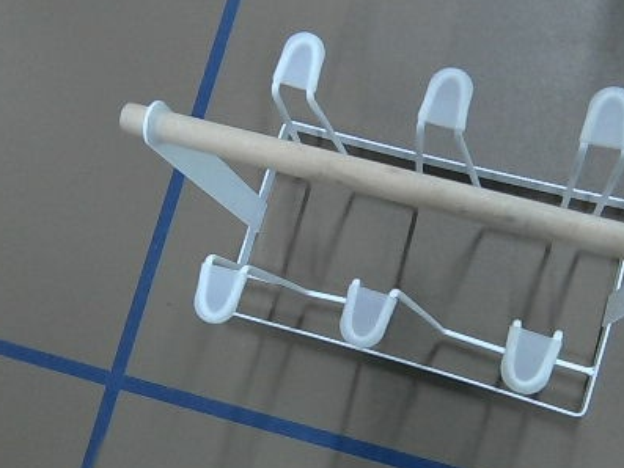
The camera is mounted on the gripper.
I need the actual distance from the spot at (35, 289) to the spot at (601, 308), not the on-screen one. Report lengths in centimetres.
Roughly 37.0 cm.
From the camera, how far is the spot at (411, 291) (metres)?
It's roughly 0.449 m from the lens.
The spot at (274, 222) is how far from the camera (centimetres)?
It's roughly 47.7 cm from the lens.
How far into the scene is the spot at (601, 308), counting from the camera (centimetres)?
42.4 cm or so.
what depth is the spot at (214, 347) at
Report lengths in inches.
Its depth is about 18.4 in.
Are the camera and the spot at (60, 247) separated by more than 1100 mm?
no
